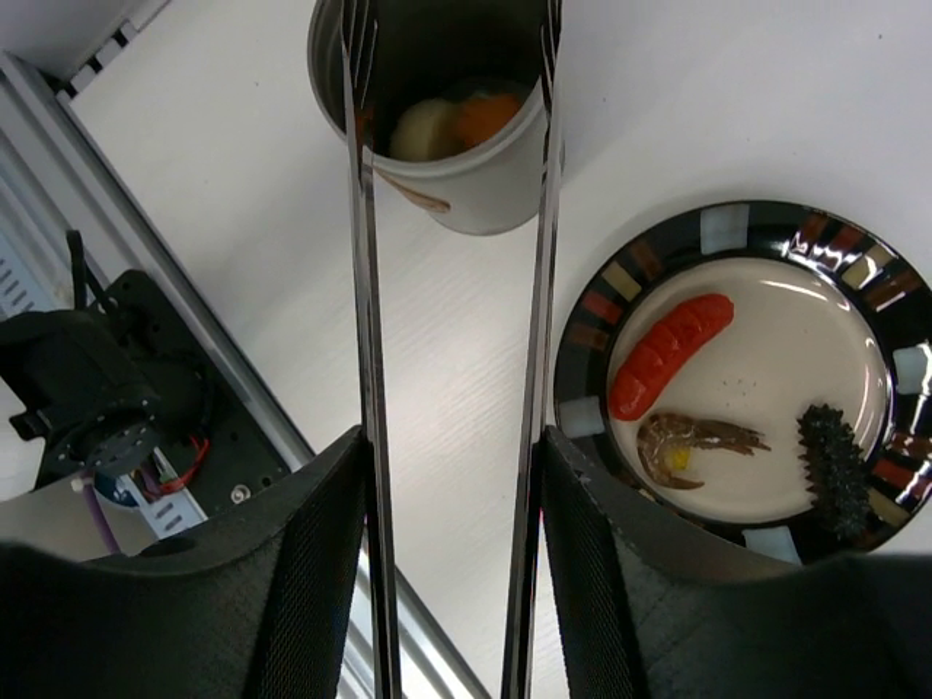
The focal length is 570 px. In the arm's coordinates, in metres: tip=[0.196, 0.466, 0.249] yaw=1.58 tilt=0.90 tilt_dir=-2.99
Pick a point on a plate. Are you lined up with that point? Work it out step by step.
Plate: at (830, 328)
Going straight down, the gripper lands at: (515, 392)
Offset right in the picture ≈ 0.187 m
Offset up in the picture ≈ 0.040 m
Picture right, in the arm's axes = (cos(yaw), sin(yaw)) = (cos(1.58), sin(1.58)) = (-0.009, 1.000)
Picture up, in the arm's axes = (-sin(yaw), cos(yaw)) = (-1.000, -0.009)
Move = offset right × picture right + offset up × picture up = 0.187 × (-0.009, 1.000) + 0.040 × (-1.000, -0.009) = (-0.042, 0.187) m
New position = tip + move = (0.196, 0.466) + (-0.042, 0.187) = (0.154, 0.653) m
Length of the move = √((-0.042)² + 0.187²) = 0.192 m
Lined up (within 0.02 m)? 0.192 ≥ 0.02, so no
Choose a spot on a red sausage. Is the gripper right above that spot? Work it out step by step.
Red sausage: at (677, 335)
Going straight down, the gripper lands at: (515, 392)
Offset right in the picture ≈ 0.096 m
Offset up in the picture ≈ 0.035 m
Picture right, in the arm's axes = (cos(yaw), sin(yaw)) = (cos(1.58), sin(1.58)) = (-0.009, 1.000)
Picture up, in the arm's axes = (-sin(yaw), cos(yaw)) = (-1.000, -0.009)
Move = offset right × picture right + offset up × picture up = 0.096 × (-0.009, 1.000) + 0.035 × (-1.000, -0.009) = (-0.036, 0.096) m
New position = tip + move = (0.196, 0.466) + (-0.036, 0.096) = (0.160, 0.562) m
Length of the move = √((-0.036)² + 0.096²) = 0.103 m
Lined up (within 0.02 m)? 0.103 ≥ 0.02, so no
